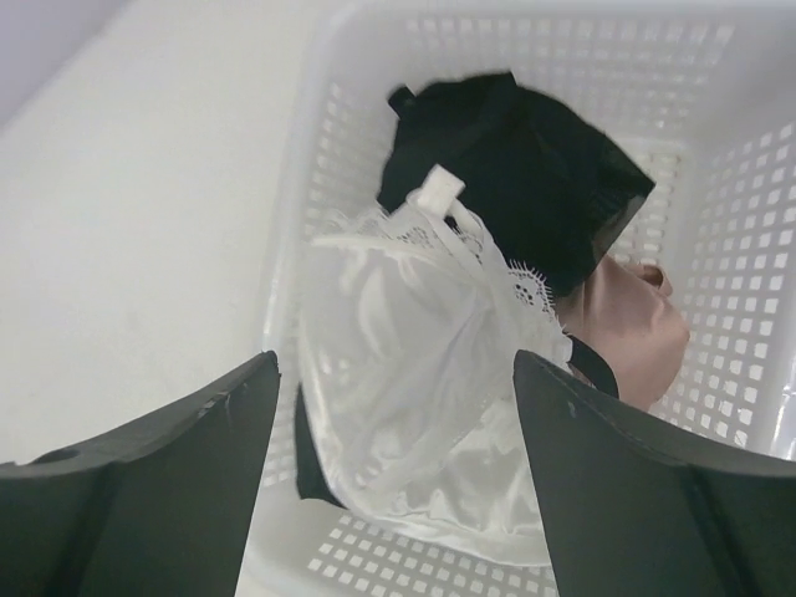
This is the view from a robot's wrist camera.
### Compare the black garment @ x=554, y=189 and the white basket @ x=692, y=87: which is nearer the fingertips?
[A] the black garment [B] the white basket
A

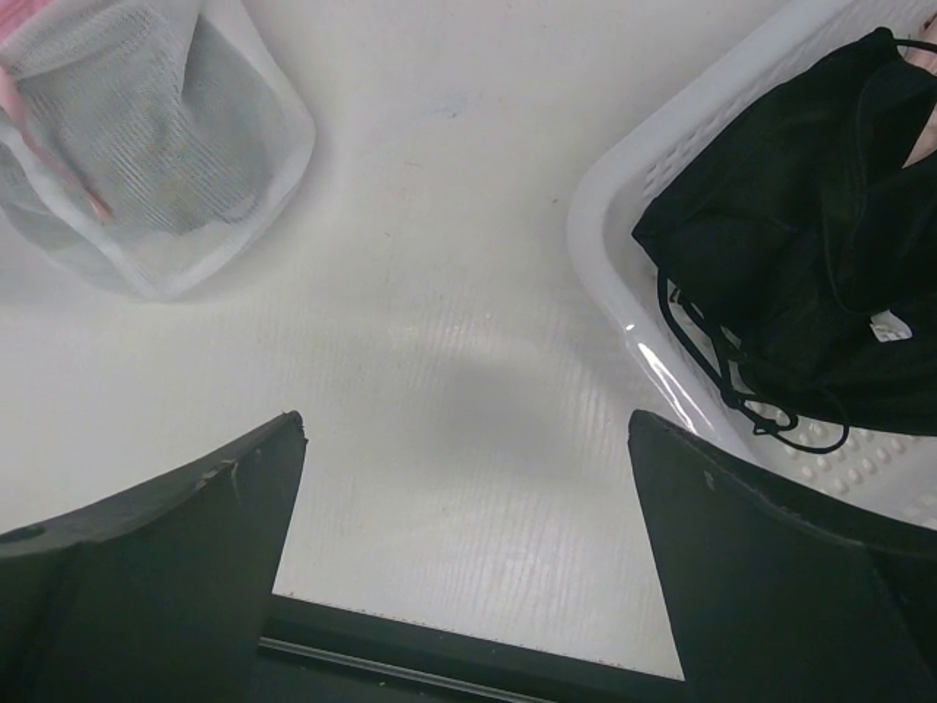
### Compare the black garment @ x=795, y=233 and the white slotted basket @ x=883, y=475: which is nearer the fingertips?
[A] the white slotted basket [B] the black garment
B

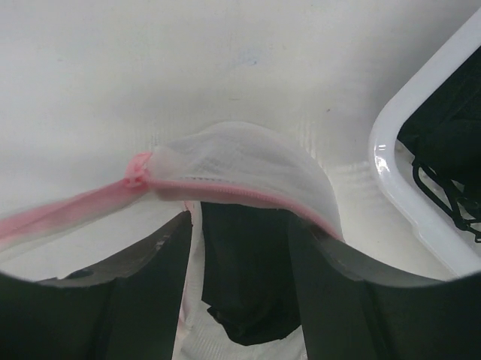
### Compare the white basket @ x=453, y=245 and the black garment @ x=441, y=133: which is nearer the fingertips?
[A] the black garment [B] the white basket
B

